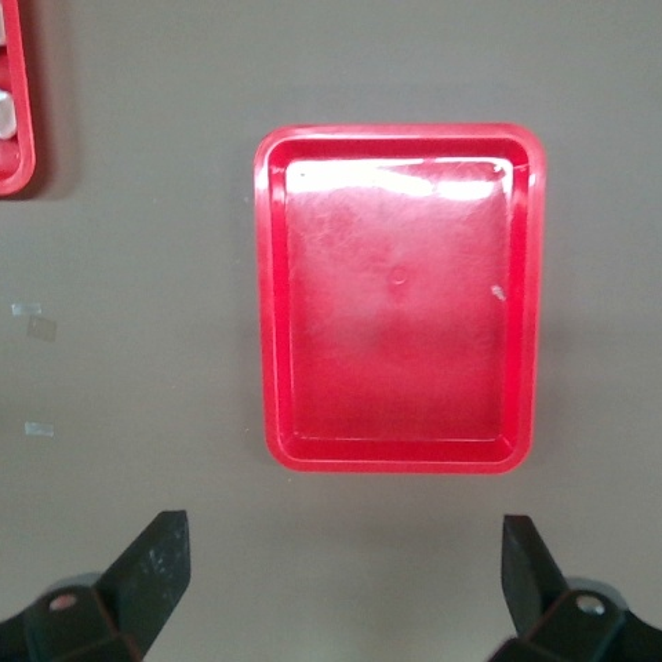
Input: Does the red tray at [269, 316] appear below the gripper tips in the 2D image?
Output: no
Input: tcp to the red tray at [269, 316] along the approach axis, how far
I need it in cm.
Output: about 35.7 cm
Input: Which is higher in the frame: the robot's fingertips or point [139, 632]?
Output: the robot's fingertips
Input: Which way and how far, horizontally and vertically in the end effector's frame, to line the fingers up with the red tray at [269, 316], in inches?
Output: 3.9 in left and 1.4 in up
